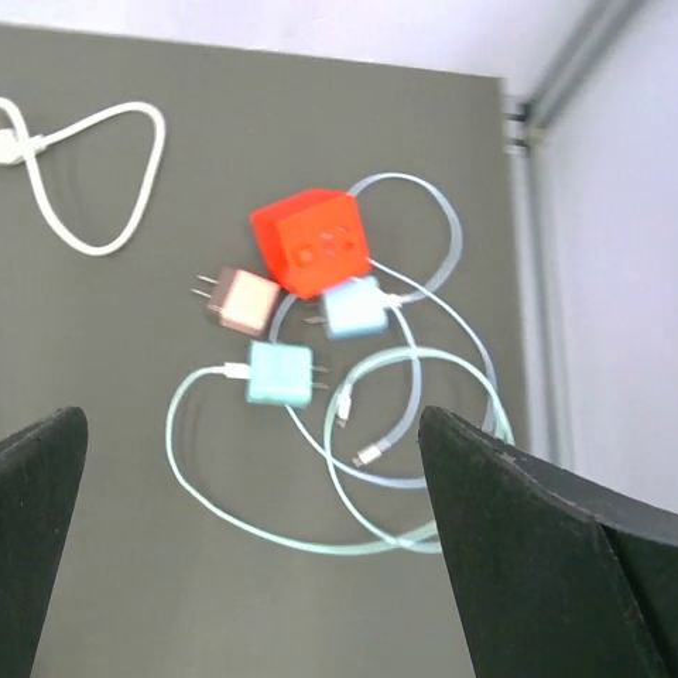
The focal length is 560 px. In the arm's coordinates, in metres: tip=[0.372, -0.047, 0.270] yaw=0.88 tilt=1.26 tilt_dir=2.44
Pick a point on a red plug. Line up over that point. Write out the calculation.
Red plug: pixel (310, 233)
Going straight down, the gripper lands at: (240, 511)
Error right in the picture ≈ 0.043 m
Error up in the picture ≈ 0.178 m
Picture right, in the arm's axes = (cos(yaw), sin(yaw)) = (cos(0.88), sin(0.88)) = (0.637, 0.771)
Picture up, in the arm's axes = (-sin(yaw), cos(yaw)) = (-0.771, 0.637)
Move = error right * picture right + error up * picture up = 0.043 * (0.637, 0.771) + 0.178 * (-0.771, 0.637) = (-0.110, 0.147) m
Target = tip + move = (0.372, -0.047) + (-0.110, 0.147) = (0.262, 0.100) m
Distance to move = sqrt((-0.110)^2 + 0.147^2) = 0.184 m
Lined up already (within 0.02 m)? 0.184 >= 0.02, so no
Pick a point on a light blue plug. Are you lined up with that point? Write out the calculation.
Light blue plug: pixel (281, 377)
Going straight down, the gripper lands at: (240, 511)
Error right in the picture ≈ 0.027 m
Error up in the picture ≈ 0.088 m
Picture right, in the arm's axes = (cos(yaw), sin(yaw)) = (cos(0.88), sin(0.88)) = (0.637, 0.771)
Picture up, in the arm's axes = (-sin(yaw), cos(yaw)) = (-0.771, 0.637)
Move = error right * picture right + error up * picture up = 0.027 * (0.637, 0.771) + 0.088 * (-0.771, 0.637) = (-0.051, 0.077) m
Target = tip + move = (0.372, -0.047) + (-0.051, 0.077) = (0.321, 0.030) m
Distance to move = sqrt((-0.051)^2 + 0.077^2) = 0.092 m
Lined up (within 0.02 m)? 0.092 >= 0.02, so no
